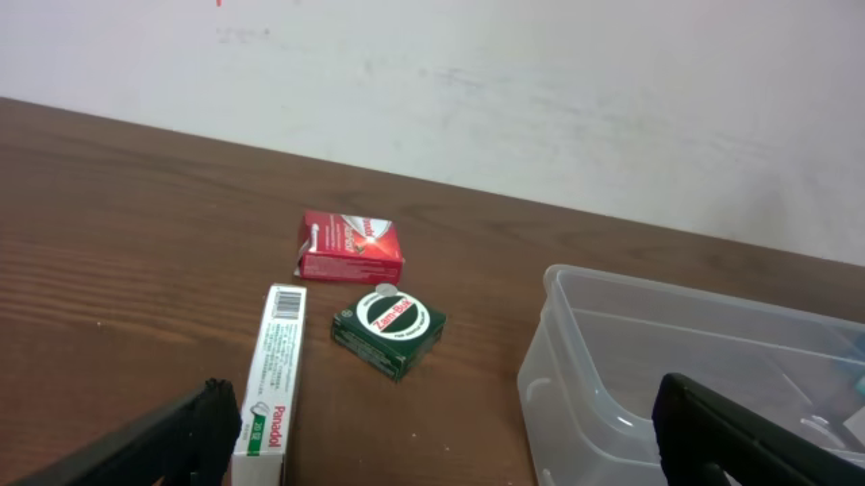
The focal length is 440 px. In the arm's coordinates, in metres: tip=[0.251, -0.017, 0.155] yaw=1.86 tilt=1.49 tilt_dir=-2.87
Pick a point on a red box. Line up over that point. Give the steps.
Red box: at (349, 245)
Spot straight below the gripper: below the picture
Gap right in the picture ≈ -0.043 m
Gap up in the picture ≈ 0.265 m
Picture right, in the arm's axes = (cos(yaw), sin(yaw)) = (cos(1.86), sin(1.86)) = (-0.285, 0.958)
Picture up, in the arm's axes = (-sin(yaw), cos(yaw)) = (-0.958, -0.285)
Move = gap right * picture right + gap up * picture up = -0.043 * (-0.285, 0.958) + 0.265 * (-0.958, -0.285) = (-0.242, -0.117) m
New position = tip + move = (0.251, -0.017) + (-0.242, -0.117) = (0.009, -0.134) m
Distance to move = sqrt((-0.242)^2 + (-0.117)^2) = 0.269 m
Lined up before moving (within 0.02 m)? 0.269 >= 0.02, so no
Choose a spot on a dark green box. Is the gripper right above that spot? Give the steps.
Dark green box: at (388, 328)
Spot straight below the gripper: below the picture
Gap right in the picture ≈ 0.002 m
Gap up in the picture ≈ 0.179 m
Picture right, in the arm's axes = (cos(yaw), sin(yaw)) = (cos(1.86), sin(1.86)) = (-0.285, 0.958)
Picture up, in the arm's axes = (-sin(yaw), cos(yaw)) = (-0.958, -0.285)
Move = gap right * picture right + gap up * picture up = 0.002 * (-0.285, 0.958) + 0.179 * (-0.958, -0.285) = (-0.172, -0.049) m
New position = tip + move = (0.251, -0.017) + (-0.172, -0.049) = (0.079, -0.066) m
Distance to move = sqrt((-0.172)^2 + (-0.049)^2) = 0.179 m
Lined up (within 0.02 m)? 0.179 >= 0.02, so no
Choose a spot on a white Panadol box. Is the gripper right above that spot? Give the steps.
White Panadol box: at (272, 385)
Spot straight below the gripper: below the picture
Gap right in the picture ≈ -0.055 m
Gap up in the picture ≈ 0.092 m
Picture right, in the arm's axes = (cos(yaw), sin(yaw)) = (cos(1.86), sin(1.86)) = (-0.285, 0.958)
Picture up, in the arm's axes = (-sin(yaw), cos(yaw)) = (-0.958, -0.285)
Move = gap right * picture right + gap up * picture up = -0.055 * (-0.285, 0.958) + 0.092 * (-0.958, -0.285) = (-0.072, -0.079) m
New position = tip + move = (0.251, -0.017) + (-0.072, -0.079) = (0.179, -0.096) m
Distance to move = sqrt((-0.072)^2 + (-0.079)^2) = 0.107 m
Lined up (within 0.02 m)? 0.107 >= 0.02, so no
